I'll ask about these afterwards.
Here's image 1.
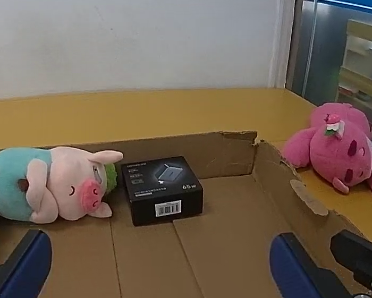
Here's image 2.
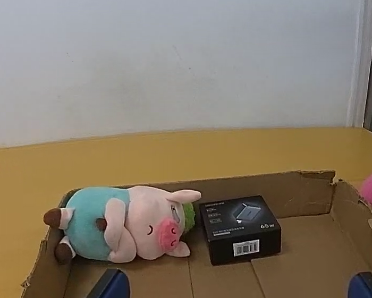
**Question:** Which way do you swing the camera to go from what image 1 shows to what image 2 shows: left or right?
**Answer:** left

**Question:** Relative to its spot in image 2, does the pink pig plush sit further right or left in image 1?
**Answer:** left

